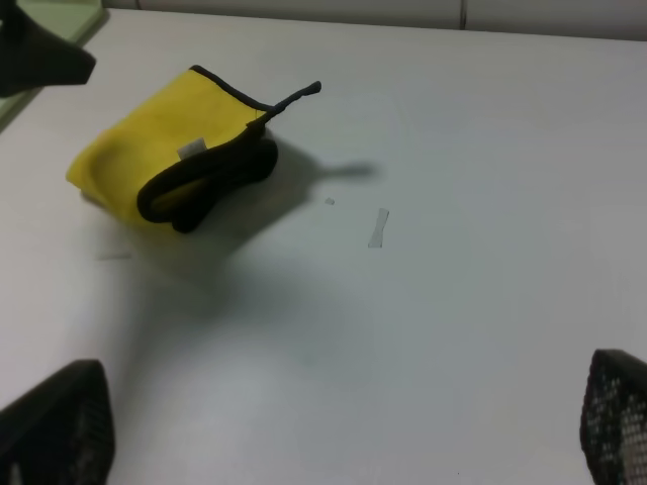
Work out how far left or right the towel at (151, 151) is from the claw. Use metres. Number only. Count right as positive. -0.120
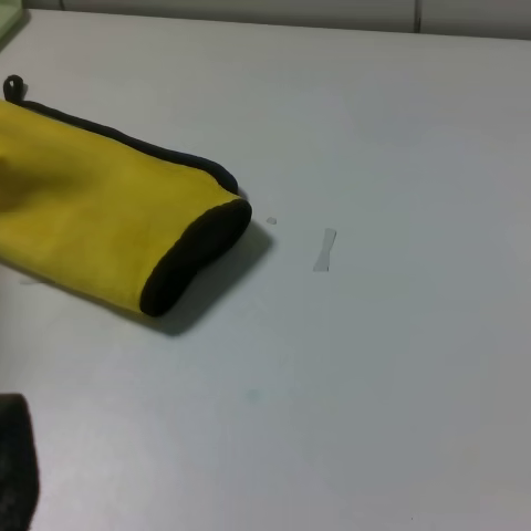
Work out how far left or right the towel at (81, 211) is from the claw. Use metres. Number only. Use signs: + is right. -0.119
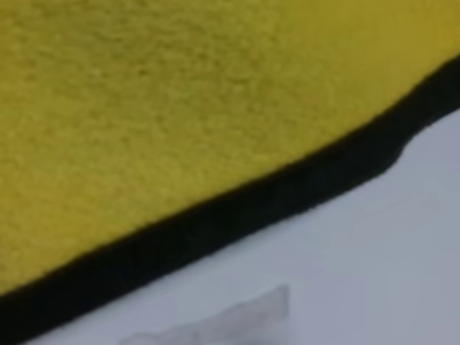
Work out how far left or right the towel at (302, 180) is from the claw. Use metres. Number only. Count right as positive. +0.018
